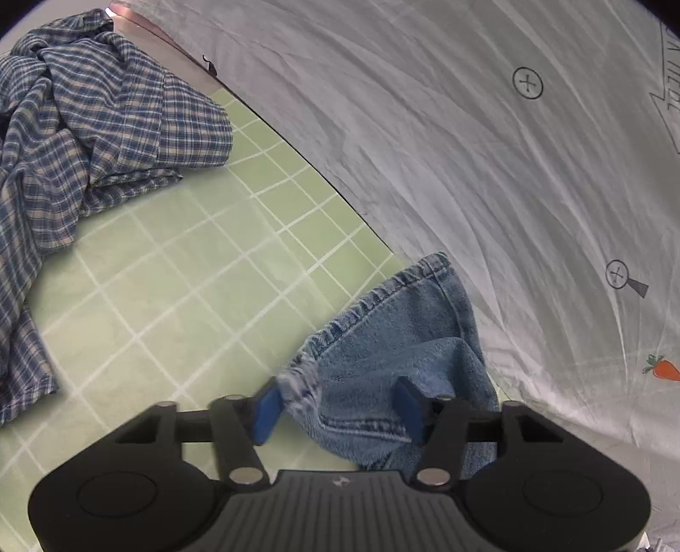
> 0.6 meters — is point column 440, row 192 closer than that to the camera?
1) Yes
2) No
1
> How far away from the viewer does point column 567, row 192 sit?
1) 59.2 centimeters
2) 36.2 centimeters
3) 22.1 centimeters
3
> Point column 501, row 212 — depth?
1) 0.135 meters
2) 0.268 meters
2
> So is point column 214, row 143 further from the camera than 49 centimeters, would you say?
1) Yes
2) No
2
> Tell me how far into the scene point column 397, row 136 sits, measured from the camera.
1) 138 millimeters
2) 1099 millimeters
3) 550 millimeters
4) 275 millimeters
4
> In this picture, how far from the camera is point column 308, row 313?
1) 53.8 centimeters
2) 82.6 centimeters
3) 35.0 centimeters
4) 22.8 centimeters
4
